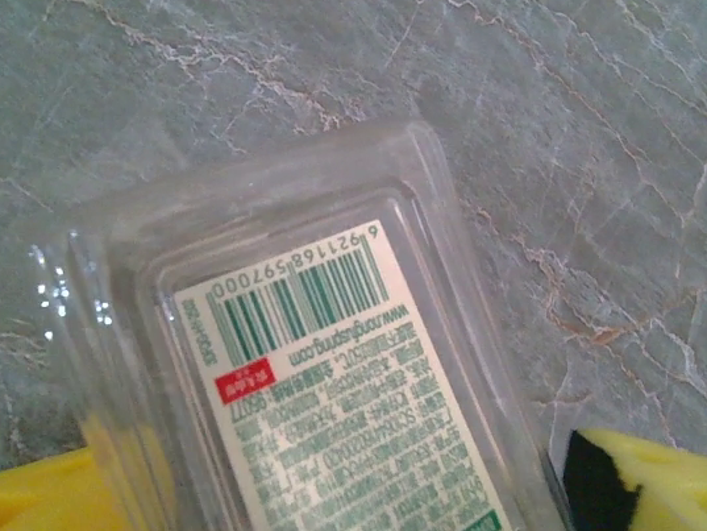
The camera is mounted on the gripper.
Q1. Let me know how far beyond the surface at (303, 53) the surface at (660, 165) sits along the viewing direction. Use cm.
A1. 2.9 cm.

Q2. Tell me which of the surface at (612, 1) and the surface at (479, 444) is more distant from the lens.
A2. The surface at (612, 1).

Q3. depth from camera for the surface at (608, 236)
Use cm.
A3. 14.3 cm.

Q4. Is the separation between the surface at (529, 7) and the camera under 7.2 cm? Answer yes or no.
A4. No.

Q5. Find the real distance, not the image one, between the surface at (418, 71) and the surface at (303, 53). Use cm.
A5. 2.9 cm.

Q6. depth of the surface at (418, 71)
Use cm.
A6. 13.0 cm.

Q7. What is the Euclidean distance between the surface at (608, 236) and the surface at (660, 165)? Use cm.
A7. 2.9 cm.

